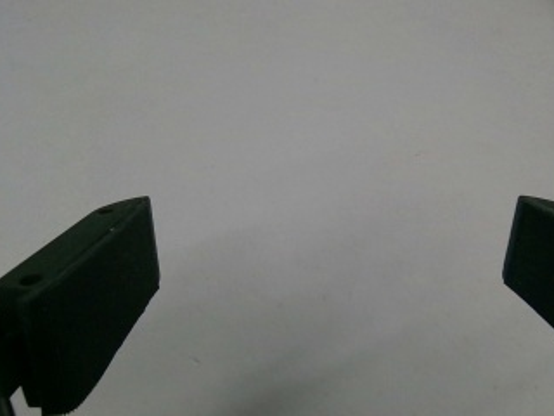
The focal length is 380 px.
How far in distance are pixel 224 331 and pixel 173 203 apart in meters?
0.061

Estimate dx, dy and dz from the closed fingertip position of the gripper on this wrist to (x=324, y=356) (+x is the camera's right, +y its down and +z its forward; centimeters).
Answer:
(-0.2, 4.8, 2.4)

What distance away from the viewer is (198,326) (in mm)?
141

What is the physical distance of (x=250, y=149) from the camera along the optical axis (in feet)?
0.611

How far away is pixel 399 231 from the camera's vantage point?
0.537ft

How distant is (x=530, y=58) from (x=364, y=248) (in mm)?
206

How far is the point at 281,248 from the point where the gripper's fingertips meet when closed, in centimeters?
5.1

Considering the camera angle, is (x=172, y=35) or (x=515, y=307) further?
(x=172, y=35)

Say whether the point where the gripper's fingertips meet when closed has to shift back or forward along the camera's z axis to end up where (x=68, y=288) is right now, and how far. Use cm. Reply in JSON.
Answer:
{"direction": "back", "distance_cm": 4.7}

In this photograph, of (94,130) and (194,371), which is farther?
(94,130)

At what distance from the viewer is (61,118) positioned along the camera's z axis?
0.634ft

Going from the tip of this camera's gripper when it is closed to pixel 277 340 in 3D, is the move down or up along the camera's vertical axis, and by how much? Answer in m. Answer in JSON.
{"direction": "down", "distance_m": 0.042}

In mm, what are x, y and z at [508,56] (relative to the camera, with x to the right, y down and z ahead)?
(160, -105, 246)

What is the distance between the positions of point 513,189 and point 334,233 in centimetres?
9.5

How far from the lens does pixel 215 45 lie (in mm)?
233

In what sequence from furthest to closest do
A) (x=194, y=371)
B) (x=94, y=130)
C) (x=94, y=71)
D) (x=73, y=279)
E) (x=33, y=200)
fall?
(x=94, y=71) → (x=94, y=130) → (x=33, y=200) → (x=194, y=371) → (x=73, y=279)

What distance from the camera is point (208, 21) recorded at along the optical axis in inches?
9.77

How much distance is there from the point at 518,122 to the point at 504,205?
0.219ft

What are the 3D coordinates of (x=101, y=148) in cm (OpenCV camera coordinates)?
(-8.3, -2.8, 18.4)

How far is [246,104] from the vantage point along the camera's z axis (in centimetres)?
20.4

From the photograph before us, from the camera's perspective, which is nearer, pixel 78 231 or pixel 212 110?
pixel 78 231

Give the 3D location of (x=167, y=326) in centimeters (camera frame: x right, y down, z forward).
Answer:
(-4.0, 4.4, 14.1)

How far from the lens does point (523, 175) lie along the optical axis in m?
0.182

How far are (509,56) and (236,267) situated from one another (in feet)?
0.782

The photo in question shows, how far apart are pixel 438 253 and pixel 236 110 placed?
124 mm

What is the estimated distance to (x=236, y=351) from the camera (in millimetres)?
136

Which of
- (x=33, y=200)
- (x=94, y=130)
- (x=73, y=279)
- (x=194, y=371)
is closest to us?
(x=73, y=279)
